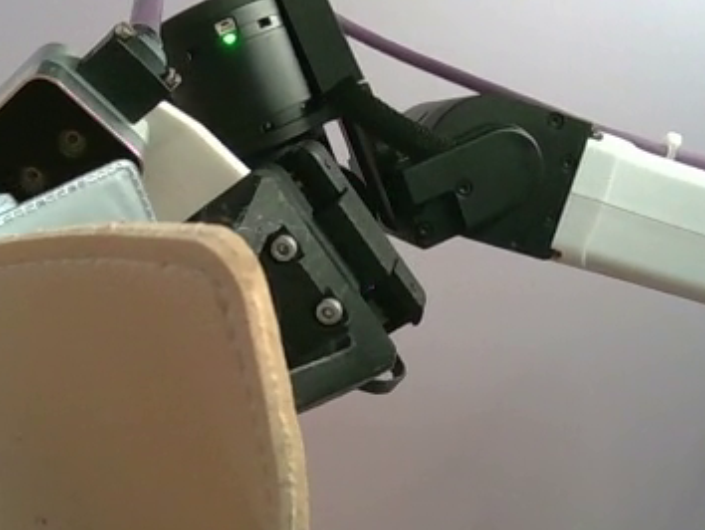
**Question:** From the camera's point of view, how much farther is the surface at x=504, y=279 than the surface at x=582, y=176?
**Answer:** Measured from the camera, the surface at x=504, y=279 sits behind the surface at x=582, y=176 by 39.7 cm.

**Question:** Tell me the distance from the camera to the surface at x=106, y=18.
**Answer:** As far as I can tell, the surface at x=106, y=18 is 74.6 cm from the camera.

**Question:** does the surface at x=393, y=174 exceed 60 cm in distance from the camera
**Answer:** No

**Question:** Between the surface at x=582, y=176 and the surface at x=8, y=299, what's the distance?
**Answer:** In the real scene, the surface at x=582, y=176 and the surface at x=8, y=299 are separated by 27.1 cm, point to point.

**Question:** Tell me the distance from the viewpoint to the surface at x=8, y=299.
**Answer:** From the lens, the surface at x=8, y=299 is about 8.9 cm away.

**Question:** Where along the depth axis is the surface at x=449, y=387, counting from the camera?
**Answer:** From where the picture was taken, the surface at x=449, y=387 is about 73.5 cm away.

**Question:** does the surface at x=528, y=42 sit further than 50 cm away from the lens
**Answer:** Yes

